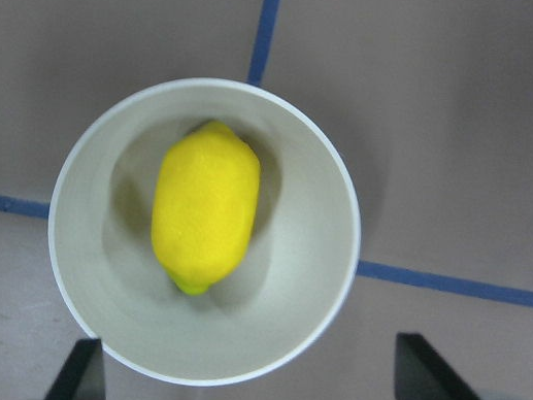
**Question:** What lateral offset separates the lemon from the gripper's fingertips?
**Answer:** Left by 1.4 centimeters.

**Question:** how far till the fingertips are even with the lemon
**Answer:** 9.3 centimeters.

